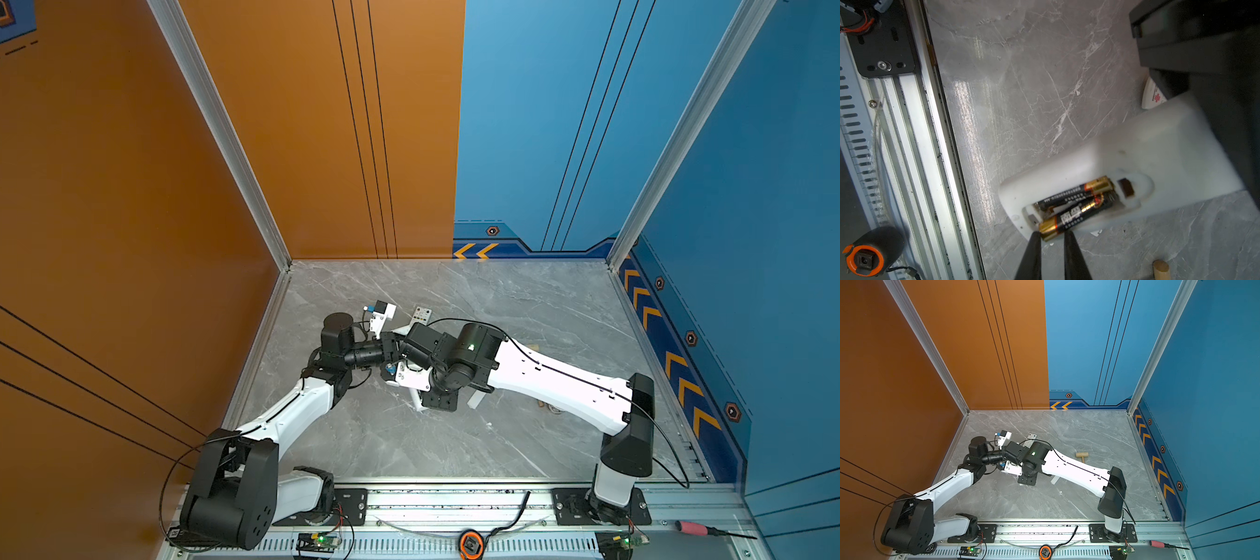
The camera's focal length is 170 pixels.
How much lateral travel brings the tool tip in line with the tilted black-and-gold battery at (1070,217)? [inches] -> Right by 0.4 inches
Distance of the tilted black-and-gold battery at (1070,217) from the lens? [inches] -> About 3.5 inches
